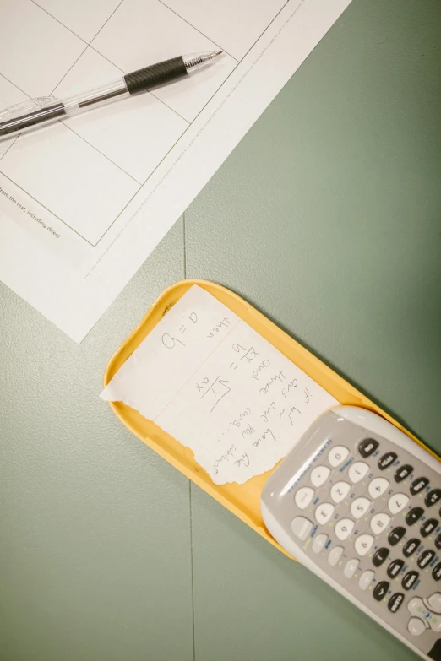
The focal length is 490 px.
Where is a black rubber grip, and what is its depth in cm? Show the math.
Position in the image: (155, 75)
Edges: (126, 84), (184, 65)
Size in the image = sqrt((184 - 126)^2 + (84 - 65)^2) = 61 px
Actual size: about 3.0 cm
Distance = focal length * actual size / size in the image = 490 * 3.0 / 61 = 24.1 cm
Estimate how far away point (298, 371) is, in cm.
24.0
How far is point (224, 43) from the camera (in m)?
0.243
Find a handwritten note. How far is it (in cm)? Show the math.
Position in the image: (220, 389)
Edges: (142, 342), (297, 438)
Size in the image = sqrt((297 - 142)^2 + (438 - 342)^2) = 182 px
Actual size: about 9.0 cm
Distance = focal length * actual size / size in the image = 490 * 9.0 / 182 = 24.2 cm
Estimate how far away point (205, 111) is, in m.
0.245
